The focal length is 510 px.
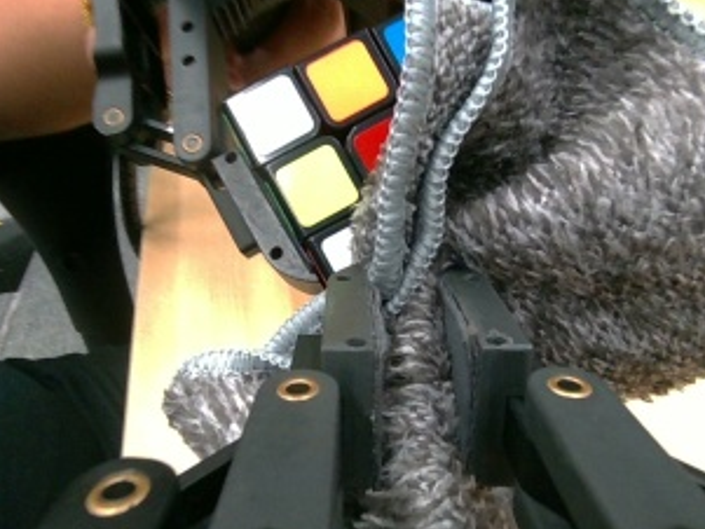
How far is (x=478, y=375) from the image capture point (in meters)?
0.074

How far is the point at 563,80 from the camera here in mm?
86

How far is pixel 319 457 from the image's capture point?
56mm

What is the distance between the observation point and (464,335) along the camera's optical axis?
0.260 feet

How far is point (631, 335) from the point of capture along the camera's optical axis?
0.306 ft

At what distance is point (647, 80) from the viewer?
0.266ft

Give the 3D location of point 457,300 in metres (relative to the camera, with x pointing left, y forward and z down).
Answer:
(-0.018, 0.086, 0.006)

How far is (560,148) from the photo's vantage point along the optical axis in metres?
0.088

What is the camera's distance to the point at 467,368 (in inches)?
3.05

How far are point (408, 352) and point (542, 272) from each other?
2.8 cm

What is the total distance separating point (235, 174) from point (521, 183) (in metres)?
0.067

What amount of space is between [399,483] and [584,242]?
0.050m

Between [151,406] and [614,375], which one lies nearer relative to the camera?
[614,375]

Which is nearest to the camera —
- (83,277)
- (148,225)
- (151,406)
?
(151,406)

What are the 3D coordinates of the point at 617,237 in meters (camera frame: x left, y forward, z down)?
(-0.045, 0.085, -0.005)

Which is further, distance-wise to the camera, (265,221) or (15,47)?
(15,47)

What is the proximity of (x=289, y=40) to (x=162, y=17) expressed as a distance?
0.042m

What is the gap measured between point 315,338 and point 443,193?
0.033m

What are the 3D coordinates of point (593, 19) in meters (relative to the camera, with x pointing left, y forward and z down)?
(-0.038, 0.080, -0.039)

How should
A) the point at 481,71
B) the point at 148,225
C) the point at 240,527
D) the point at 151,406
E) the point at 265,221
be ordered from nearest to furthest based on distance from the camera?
the point at 240,527 → the point at 481,71 → the point at 265,221 → the point at 151,406 → the point at 148,225

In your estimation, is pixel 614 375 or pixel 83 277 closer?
pixel 614 375

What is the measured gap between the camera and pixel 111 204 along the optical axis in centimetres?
43.4

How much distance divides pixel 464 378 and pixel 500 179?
3.6 cm
